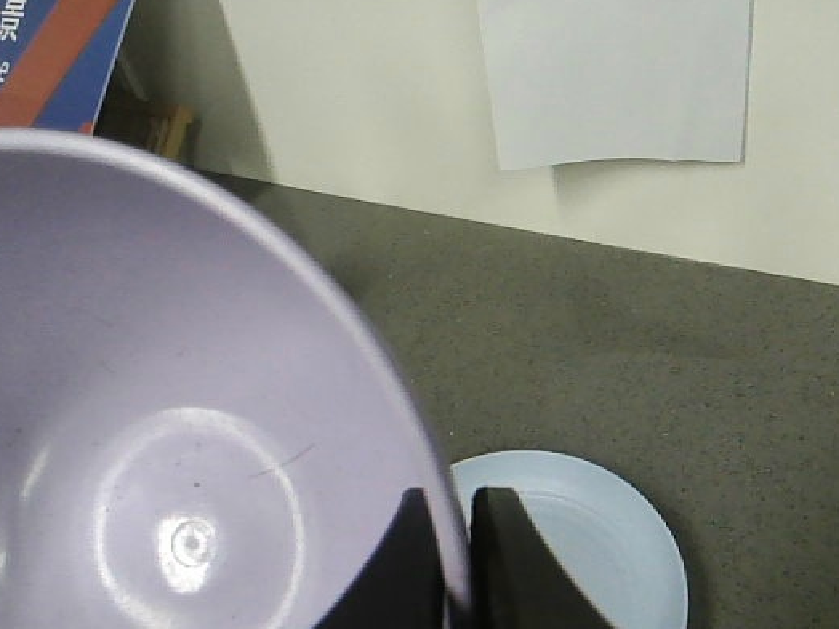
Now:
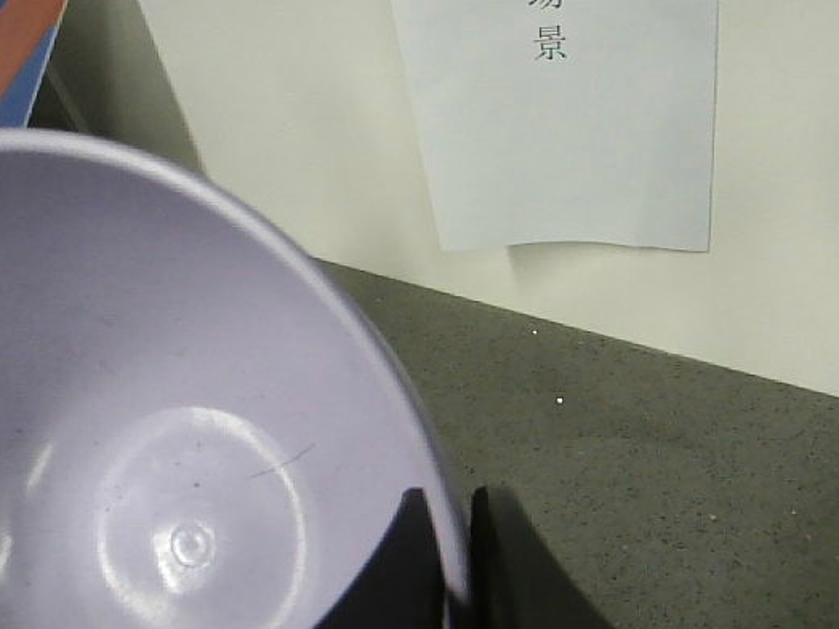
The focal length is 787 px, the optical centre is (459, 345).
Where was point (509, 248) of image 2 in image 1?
[556, 170]
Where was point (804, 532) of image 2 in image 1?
[830, 393]
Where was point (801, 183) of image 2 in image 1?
[825, 90]
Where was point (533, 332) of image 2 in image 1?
[574, 251]
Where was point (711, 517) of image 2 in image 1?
[748, 387]
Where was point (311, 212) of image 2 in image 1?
[362, 153]
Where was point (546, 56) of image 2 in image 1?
out of view
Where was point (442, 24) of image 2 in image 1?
out of view
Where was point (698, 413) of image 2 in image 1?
[730, 309]
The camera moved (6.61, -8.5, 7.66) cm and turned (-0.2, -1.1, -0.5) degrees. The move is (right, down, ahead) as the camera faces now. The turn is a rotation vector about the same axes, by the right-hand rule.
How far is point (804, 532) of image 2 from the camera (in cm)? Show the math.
Match in image 1: (830, 393)
Lens distortion: small
Corrected for the turn = (830, 393) rotated by (0.2, 1.1, 0.5) degrees = (848, 394)
Disparity in y = 394 - 532 = -138 px
Pixels from centre = 394 - 345 = 49 px
Depth = (focal length · move down - pixels from centre · move ahead) / disparity = (787 · (-8.5) - 49 · 7.66) / (-138) = (-6689.5 - 375.34) / (-138) = -7064.84 / (-138) = 51.2 cm
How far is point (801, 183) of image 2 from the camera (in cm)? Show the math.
Match in image 1: (825, 90)
Lens distortion: small
Corrected for the turn = (825, 90) rotated by (0.2, 1.1, 0.5) degrees = (846, 88)
Disparity in y = 88 - 183 = -95 px
Pixels from centre = 88 - 345 = -257 px
Depth = (focal length · move down - pixels from centre · move ahead) / disparity = (787 · (-8.5) - (-257) · 7.66) / (-95) = (-6689.5 - (-1968.62)) / (-95) = -4720.88 / (-95) = 49.7 cm
